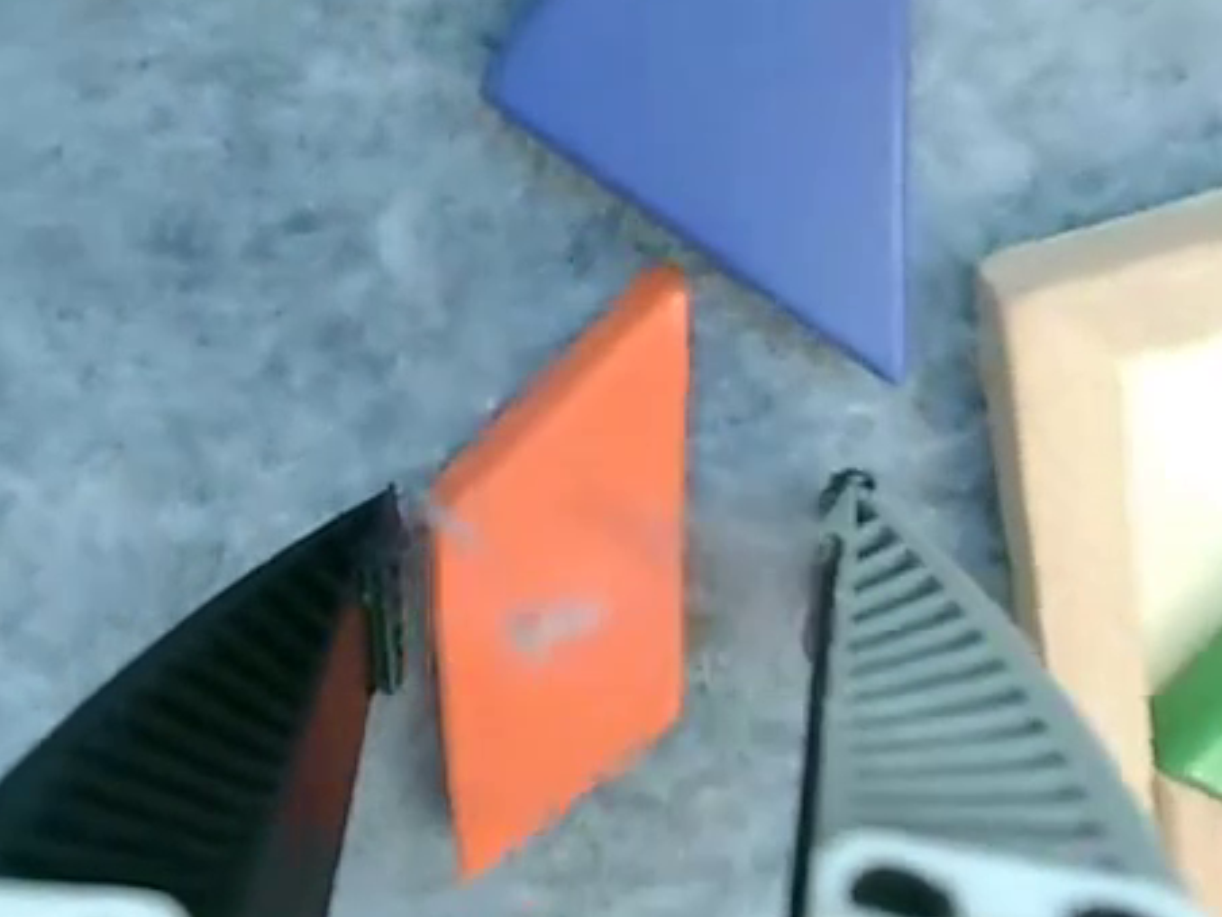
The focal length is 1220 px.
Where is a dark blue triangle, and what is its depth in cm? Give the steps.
Location: (709, 52)
Opposite edges: (512, 37), (907, 39)
Apparent span = sqrt((907 - 512)^2 + (39 - 37)^2) = 395 px
True span: about 3.1 cm
Distance = focal length * true span / apparent span = 1220 * 3.1 / 395 = 9.6 cm
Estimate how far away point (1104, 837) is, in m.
0.079
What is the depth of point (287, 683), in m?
0.100
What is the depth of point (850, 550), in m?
0.109
